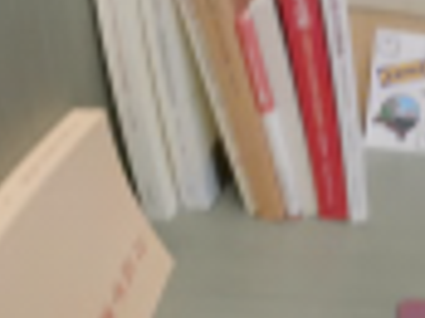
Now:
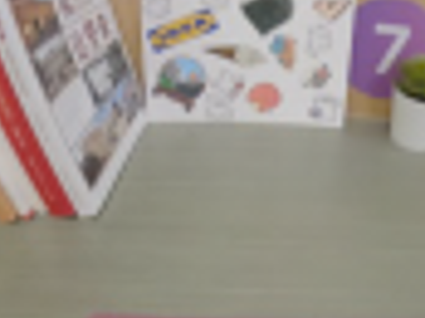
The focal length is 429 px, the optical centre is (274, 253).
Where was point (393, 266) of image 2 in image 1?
out of view
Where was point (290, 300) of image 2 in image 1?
out of view
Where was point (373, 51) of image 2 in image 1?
out of view
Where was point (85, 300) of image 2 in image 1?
[386, 288]
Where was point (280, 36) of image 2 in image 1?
out of view
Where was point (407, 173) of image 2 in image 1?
out of view
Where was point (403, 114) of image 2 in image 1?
out of view
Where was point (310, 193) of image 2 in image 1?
out of view
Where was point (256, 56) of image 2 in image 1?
out of view
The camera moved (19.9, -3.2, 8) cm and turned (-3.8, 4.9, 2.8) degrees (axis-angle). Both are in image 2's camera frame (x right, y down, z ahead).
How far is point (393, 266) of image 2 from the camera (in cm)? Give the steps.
Match in image 1: out of view, so can't triangulate
Depth by eye ≈ 31.4 cm
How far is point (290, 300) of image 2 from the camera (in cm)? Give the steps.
Match in image 1: out of view, so can't triangulate
Depth by eye ≈ 29.0 cm
